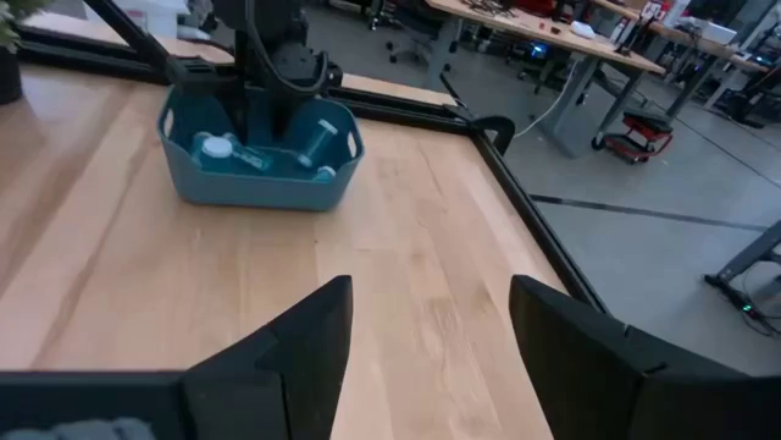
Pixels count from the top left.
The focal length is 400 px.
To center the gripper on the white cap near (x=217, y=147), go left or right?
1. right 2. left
2.
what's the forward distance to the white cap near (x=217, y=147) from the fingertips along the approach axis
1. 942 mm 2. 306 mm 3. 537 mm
2.
